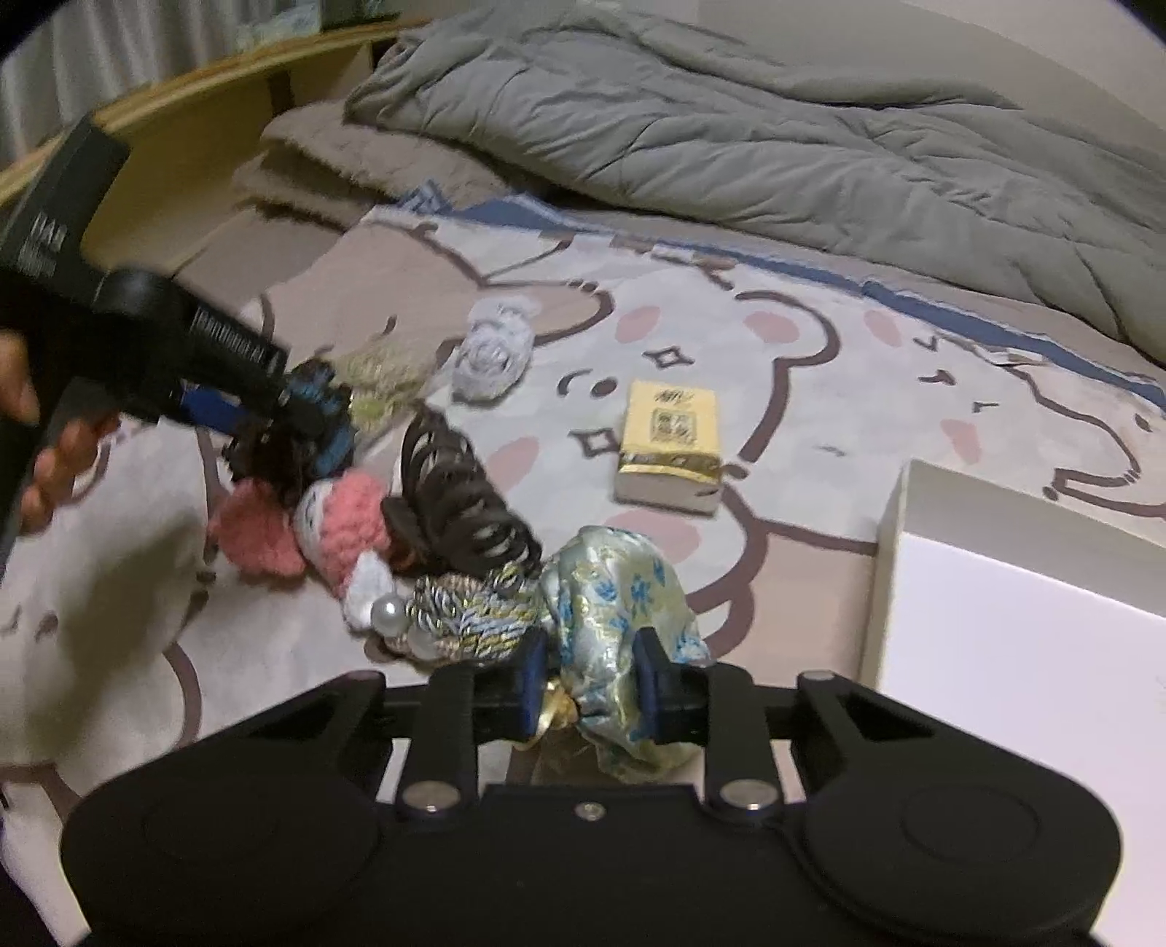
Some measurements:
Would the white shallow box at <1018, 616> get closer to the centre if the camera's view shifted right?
Yes

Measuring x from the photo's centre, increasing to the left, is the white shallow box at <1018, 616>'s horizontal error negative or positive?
Negative

